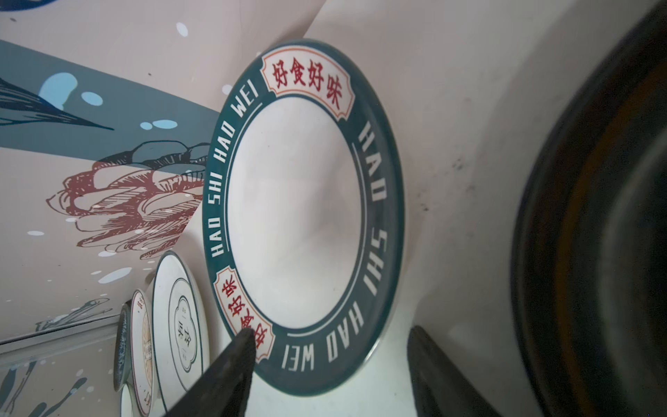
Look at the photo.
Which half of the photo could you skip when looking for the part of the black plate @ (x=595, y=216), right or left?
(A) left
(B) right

A

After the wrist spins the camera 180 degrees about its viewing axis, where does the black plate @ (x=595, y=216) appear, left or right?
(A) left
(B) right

A

